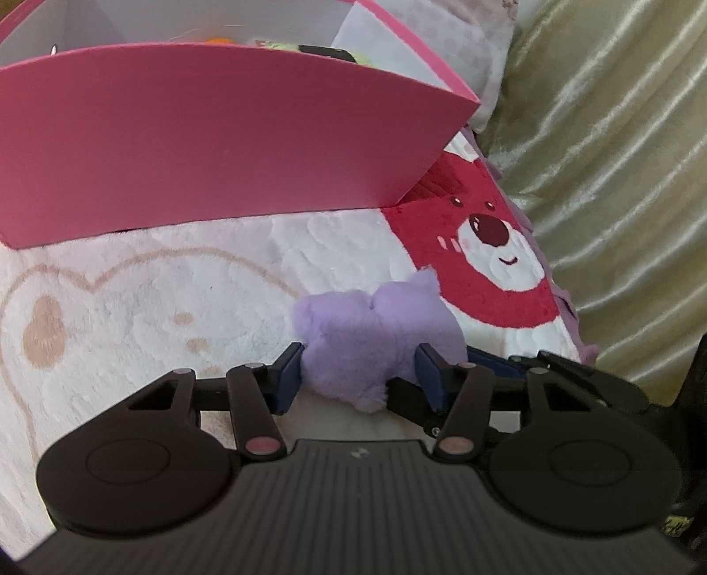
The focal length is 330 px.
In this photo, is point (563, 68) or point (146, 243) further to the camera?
point (563, 68)

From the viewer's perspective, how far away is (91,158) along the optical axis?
0.099m

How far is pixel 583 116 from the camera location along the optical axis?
500mm

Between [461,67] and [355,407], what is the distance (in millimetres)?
398

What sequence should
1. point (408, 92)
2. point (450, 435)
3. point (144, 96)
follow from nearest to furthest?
point (450, 435), point (144, 96), point (408, 92)

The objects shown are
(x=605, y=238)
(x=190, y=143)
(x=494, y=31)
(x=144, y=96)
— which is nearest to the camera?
(x=144, y=96)

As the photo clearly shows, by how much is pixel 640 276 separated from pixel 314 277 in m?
0.535

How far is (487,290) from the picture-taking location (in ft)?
0.792

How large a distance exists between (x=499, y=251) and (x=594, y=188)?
1.211 feet

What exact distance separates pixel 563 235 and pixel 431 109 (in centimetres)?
49.0

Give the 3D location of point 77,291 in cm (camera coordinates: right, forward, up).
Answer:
(-13.8, 12.0, -0.8)

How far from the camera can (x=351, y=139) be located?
0.164m

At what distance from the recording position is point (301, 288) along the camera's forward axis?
0.582 feet

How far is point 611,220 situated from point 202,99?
60.2 cm

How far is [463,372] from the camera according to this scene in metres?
0.097

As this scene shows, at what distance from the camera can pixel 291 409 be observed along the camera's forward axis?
0.141 m

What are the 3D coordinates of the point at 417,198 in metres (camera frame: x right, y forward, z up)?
(0.050, 0.262, 0.062)

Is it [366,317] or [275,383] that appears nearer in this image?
[275,383]

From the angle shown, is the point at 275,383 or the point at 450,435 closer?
the point at 450,435

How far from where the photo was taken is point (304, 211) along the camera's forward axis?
20.7 centimetres

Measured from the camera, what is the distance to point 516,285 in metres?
0.260

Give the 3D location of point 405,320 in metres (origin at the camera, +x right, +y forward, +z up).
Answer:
(0.023, 0.151, -0.021)

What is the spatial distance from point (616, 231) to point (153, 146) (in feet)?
2.039
